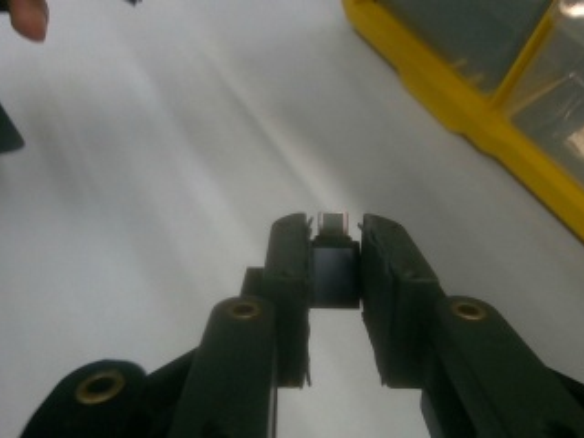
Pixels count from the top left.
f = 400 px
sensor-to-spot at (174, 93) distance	0.27 metres
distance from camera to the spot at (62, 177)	0.24 metres
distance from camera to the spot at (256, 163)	0.24 metres
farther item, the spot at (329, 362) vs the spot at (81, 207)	the spot at (81, 207)
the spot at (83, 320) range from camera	0.20 metres
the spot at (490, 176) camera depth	0.24 metres
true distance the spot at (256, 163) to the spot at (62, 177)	0.11 metres
